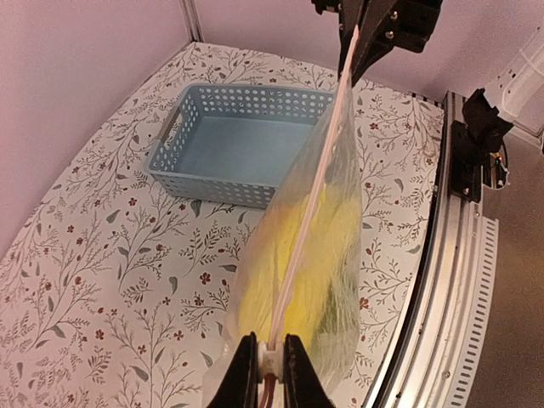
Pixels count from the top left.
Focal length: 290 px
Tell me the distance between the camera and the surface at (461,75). 54 cm.
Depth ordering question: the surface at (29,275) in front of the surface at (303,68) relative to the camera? Yes.
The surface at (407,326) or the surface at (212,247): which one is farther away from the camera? The surface at (212,247).
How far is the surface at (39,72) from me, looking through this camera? 40 cm.
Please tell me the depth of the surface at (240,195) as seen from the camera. 42 cm.
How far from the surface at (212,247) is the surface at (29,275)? 38 cm.
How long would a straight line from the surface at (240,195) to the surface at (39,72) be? 47 cm.
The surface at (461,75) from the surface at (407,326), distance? 57 cm.
